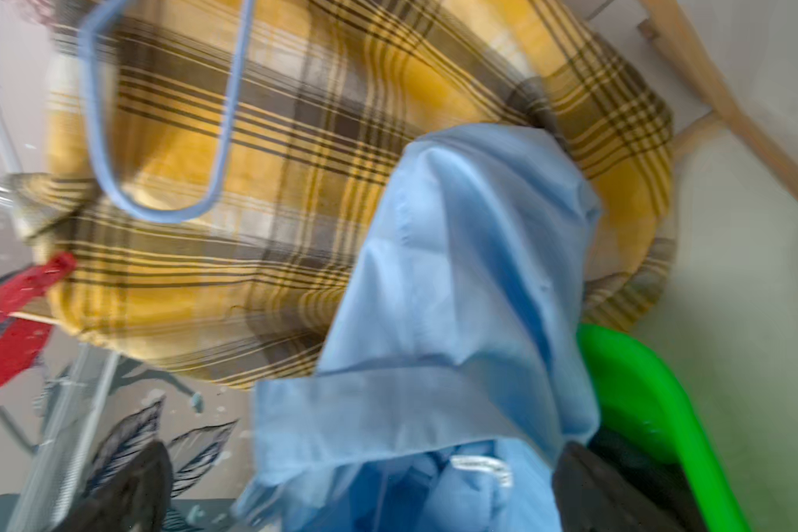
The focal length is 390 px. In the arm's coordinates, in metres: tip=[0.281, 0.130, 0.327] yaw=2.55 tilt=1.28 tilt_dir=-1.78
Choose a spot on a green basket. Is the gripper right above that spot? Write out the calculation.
Green basket: at (643, 400)
Where the gripper would land: (695, 510)
Error right in the image ≈ -0.011 m
Error up in the image ≈ 0.060 m
Image right, in the arm's axes = (cos(yaw), sin(yaw)) = (cos(2.55), sin(2.55)) = (-0.830, 0.558)
Image up, in the arm's axes = (-sin(yaw), cos(yaw)) = (-0.558, -0.830)
Move = error right × image right + error up × image up = -0.011 × (-0.830, 0.558) + 0.060 × (-0.558, -0.830) = (-0.024, -0.056) m
Goal = tip + move = (0.281, 0.130) + (-0.024, -0.056) = (0.257, 0.074) m
Length of the move = √((-0.024)² + (-0.056)²) = 0.061 m
Lined up (within 0.02 m)? 0.061 ≥ 0.02, so no
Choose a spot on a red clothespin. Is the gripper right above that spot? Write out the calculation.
Red clothespin: at (29, 284)
Where the gripper would land: (695, 510)
Error right in the image ≈ -0.226 m
Error up in the image ≈ 0.112 m
Image right, in the arm's axes = (cos(yaw), sin(yaw)) = (cos(2.55), sin(2.55)) = (-0.830, 0.558)
Image up, in the arm's axes = (-sin(yaw), cos(yaw)) = (-0.558, -0.830)
Move = error right × image right + error up × image up = -0.226 × (-0.830, 0.558) + 0.112 × (-0.558, -0.830) = (0.125, -0.219) m
Goal = tip + move = (0.281, 0.130) + (0.125, -0.219) = (0.406, -0.089) m
Length of the move = √(0.125² + (-0.219)²) = 0.252 m
Lined up (within 0.02 m)? 0.252 ≥ 0.02, so no
